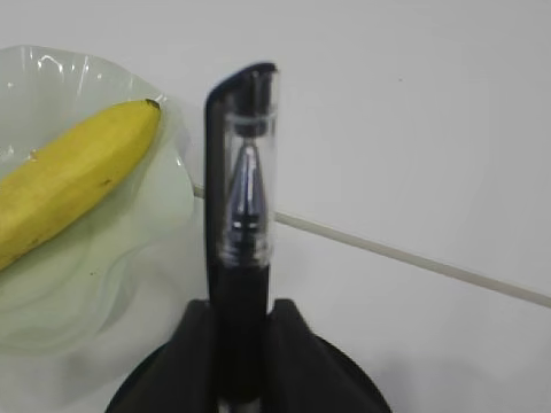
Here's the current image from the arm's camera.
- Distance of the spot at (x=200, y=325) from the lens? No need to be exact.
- 10 cm
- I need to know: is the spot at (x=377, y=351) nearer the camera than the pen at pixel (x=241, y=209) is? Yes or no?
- no
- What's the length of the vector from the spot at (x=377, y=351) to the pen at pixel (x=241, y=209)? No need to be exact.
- 19 cm
